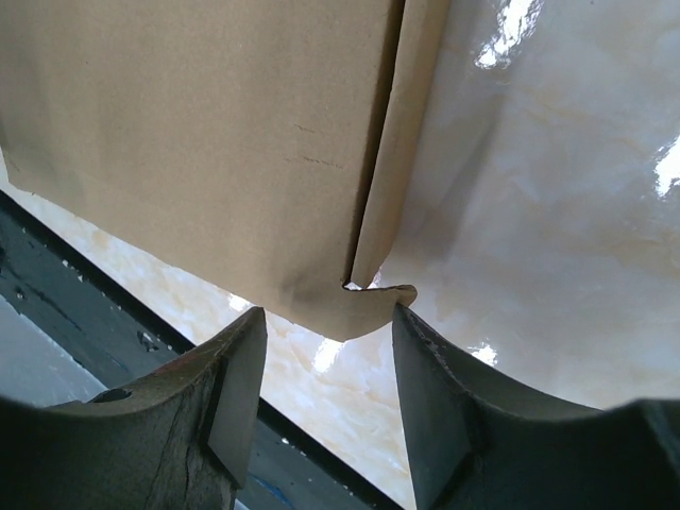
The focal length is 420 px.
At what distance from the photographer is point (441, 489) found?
0.082m

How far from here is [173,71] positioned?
0.135 m

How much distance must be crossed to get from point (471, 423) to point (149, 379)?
0.062m

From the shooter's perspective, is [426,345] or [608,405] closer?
[426,345]

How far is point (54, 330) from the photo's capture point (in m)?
0.356

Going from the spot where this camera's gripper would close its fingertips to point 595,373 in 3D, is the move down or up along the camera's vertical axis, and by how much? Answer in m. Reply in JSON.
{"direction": "down", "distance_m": 0.020}

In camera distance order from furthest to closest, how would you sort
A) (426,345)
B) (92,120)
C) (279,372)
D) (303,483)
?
(303,483) → (279,372) → (92,120) → (426,345)

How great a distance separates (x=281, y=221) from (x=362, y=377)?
4.00 inches

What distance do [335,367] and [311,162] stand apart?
12.1 centimetres

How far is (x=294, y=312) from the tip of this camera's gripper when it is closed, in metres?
0.014

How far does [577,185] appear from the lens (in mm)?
119

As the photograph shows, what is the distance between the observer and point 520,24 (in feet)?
0.355

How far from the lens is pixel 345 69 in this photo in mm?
105

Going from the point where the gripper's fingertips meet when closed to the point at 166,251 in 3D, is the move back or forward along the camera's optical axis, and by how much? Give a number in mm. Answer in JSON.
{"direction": "forward", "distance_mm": 29}

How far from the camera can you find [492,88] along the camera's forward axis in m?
0.118

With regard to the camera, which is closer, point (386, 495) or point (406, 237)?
point (406, 237)

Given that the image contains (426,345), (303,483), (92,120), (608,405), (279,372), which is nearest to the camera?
(426,345)

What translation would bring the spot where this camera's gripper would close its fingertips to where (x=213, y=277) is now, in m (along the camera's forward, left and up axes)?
(0.021, 0.048, 0.012)

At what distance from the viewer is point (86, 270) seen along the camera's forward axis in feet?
0.964

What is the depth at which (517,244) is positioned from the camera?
13.6 cm

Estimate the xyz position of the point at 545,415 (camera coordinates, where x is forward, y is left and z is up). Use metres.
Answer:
(0.059, -0.029, -0.022)

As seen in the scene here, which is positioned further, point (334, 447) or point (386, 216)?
point (334, 447)

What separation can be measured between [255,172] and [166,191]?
4.8cm

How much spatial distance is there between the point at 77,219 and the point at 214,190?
6.81 inches

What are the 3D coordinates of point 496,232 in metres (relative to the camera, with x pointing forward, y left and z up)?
(0.137, -0.052, 0.009)

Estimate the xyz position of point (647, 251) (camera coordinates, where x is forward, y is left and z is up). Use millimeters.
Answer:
(118, -88, 2)

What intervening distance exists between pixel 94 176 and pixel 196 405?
0.150 m
